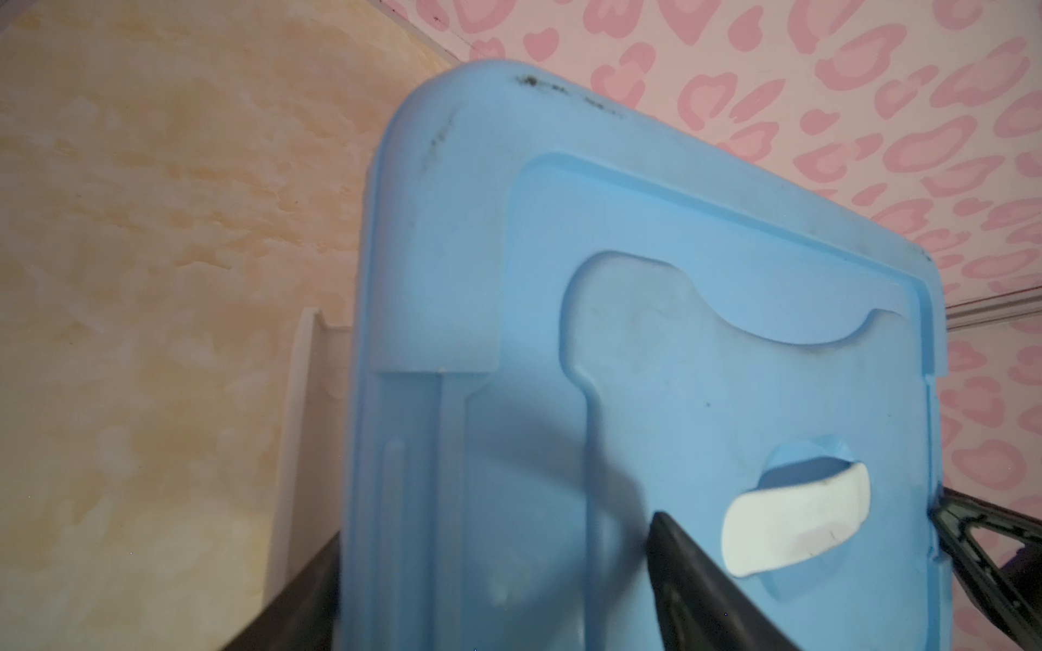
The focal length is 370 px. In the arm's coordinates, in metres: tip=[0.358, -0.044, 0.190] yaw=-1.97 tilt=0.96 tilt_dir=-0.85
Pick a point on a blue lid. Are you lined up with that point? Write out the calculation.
Blue lid: pixel (638, 329)
Spot straight below the gripper: (504, 535)
Gap right in the picture ≈ 0.026 m
Gap up in the picture ≈ 0.049 m
Picture right, in the arm's axes = (cos(yaw), sin(yaw)) = (cos(-1.97), sin(-1.97)) = (-0.389, -0.921)
Picture up, in the arm's axes = (-sin(yaw), cos(yaw)) = (0.921, -0.389)
Move = gap right * picture right + gap up * picture up = 0.026 * (-0.389, -0.921) + 0.049 * (0.921, -0.389) = (0.035, -0.043) m
New position = tip + move = (0.358, -0.044) + (0.035, -0.043) = (0.393, -0.087) m
Distance to move = sqrt(0.035^2 + (-0.043)^2) = 0.055 m
Lined up (within 0.02 m)? 0.055 >= 0.02, so no
